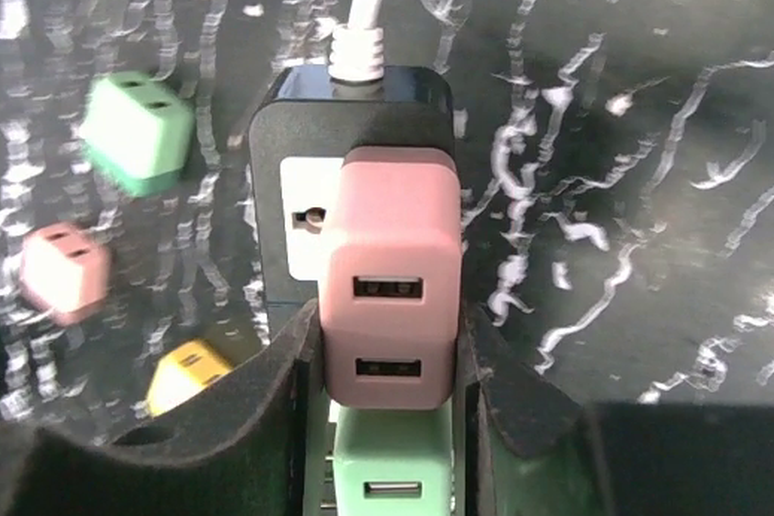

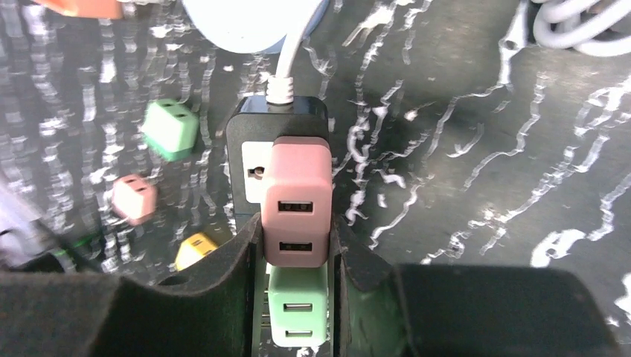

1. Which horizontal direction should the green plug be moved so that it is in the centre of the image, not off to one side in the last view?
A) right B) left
A
